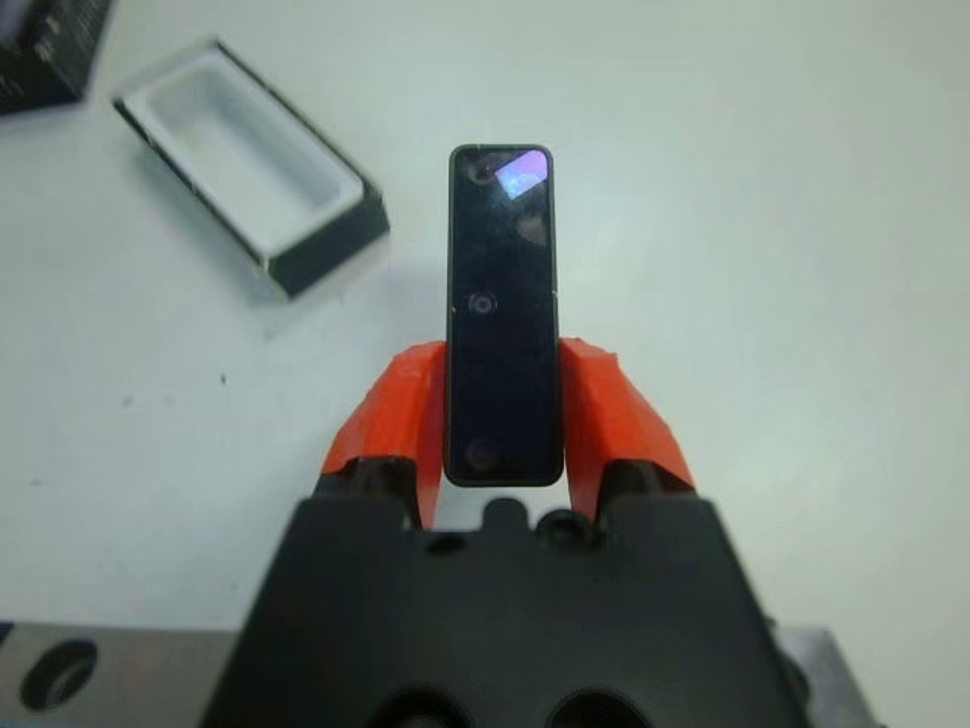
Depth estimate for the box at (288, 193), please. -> ~17.2 cm
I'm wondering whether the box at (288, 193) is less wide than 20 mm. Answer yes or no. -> No
